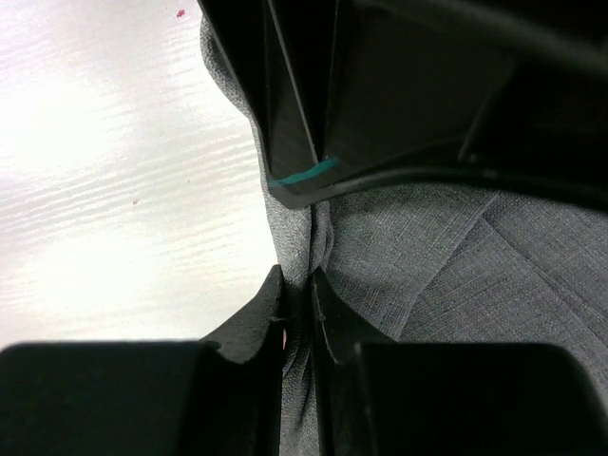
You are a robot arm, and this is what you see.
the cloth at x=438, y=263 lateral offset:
0.054 m right.
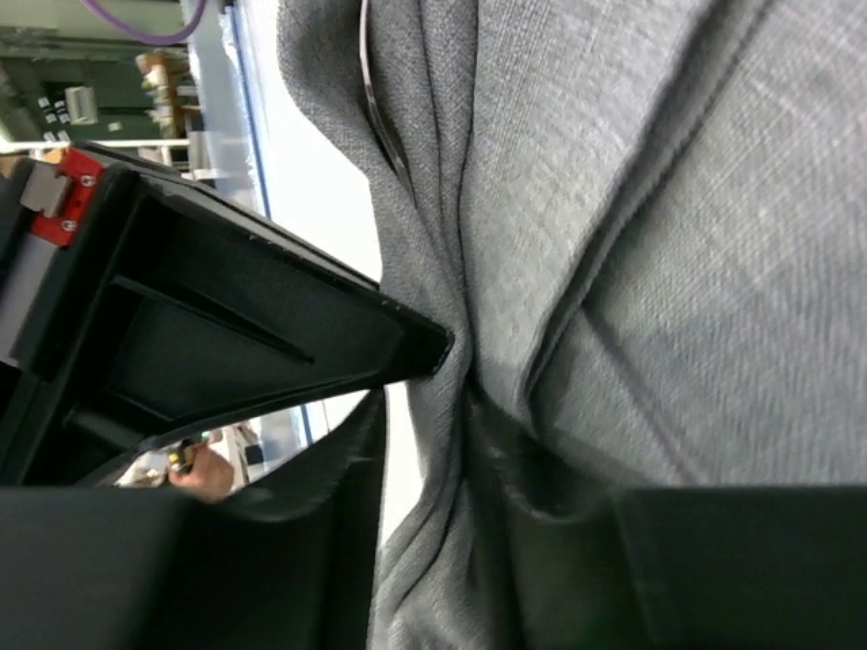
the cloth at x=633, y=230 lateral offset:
0.036 m right.
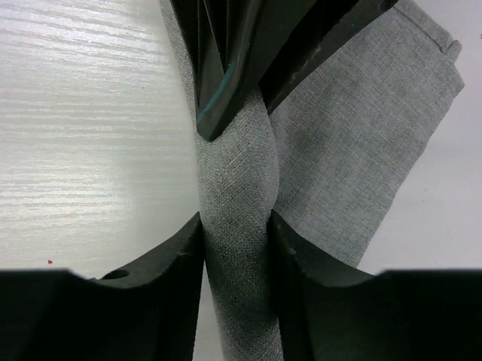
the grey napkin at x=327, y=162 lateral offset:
0.053 m right.
